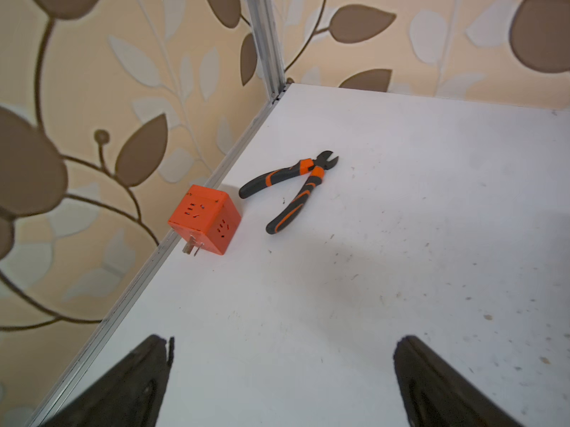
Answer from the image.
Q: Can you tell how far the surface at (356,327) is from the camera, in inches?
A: The surface at (356,327) sits about 9.8 in away.
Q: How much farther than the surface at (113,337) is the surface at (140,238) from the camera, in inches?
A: Something like 3.2 in.
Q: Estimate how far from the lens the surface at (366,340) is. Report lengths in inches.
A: 9.5 in or so.
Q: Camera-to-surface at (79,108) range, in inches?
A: Roughly 10.3 in.
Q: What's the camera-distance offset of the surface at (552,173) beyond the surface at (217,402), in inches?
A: 2.7 in.
